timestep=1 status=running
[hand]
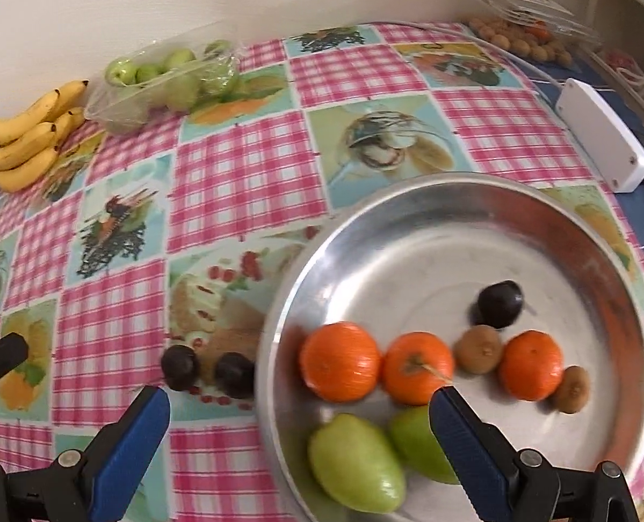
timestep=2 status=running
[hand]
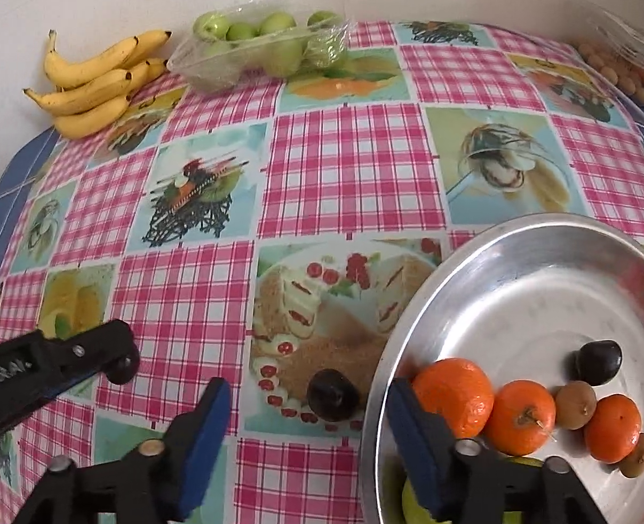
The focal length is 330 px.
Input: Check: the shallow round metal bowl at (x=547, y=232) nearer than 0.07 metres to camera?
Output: Nope
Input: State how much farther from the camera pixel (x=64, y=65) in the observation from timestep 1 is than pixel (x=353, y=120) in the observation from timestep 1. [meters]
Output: Estimated 0.040 metres.
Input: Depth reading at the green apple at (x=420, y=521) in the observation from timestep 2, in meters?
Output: I'd say 0.103 metres.
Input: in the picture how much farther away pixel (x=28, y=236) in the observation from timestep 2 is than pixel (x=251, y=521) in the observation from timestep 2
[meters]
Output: About 0.163 metres further away.
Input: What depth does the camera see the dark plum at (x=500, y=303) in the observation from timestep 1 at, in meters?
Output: Roughly 0.158 metres from the viewpoint.
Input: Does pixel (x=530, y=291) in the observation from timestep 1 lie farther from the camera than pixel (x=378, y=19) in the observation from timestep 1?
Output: Nope
